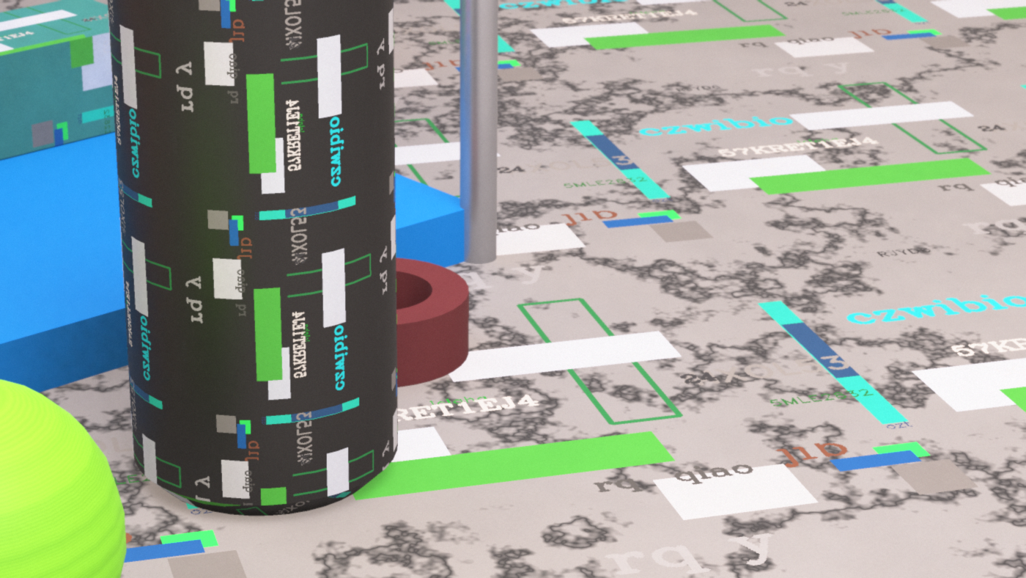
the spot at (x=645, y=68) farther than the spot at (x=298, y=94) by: 41.3 cm
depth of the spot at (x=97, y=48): 78.8 cm
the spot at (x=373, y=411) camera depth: 57.7 cm
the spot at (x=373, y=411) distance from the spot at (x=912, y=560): 13.6 cm
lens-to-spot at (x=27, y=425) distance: 47.5 cm
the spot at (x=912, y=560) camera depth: 55.8 cm
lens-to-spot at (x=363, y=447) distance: 57.7 cm
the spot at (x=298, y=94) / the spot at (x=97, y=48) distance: 27.4 cm
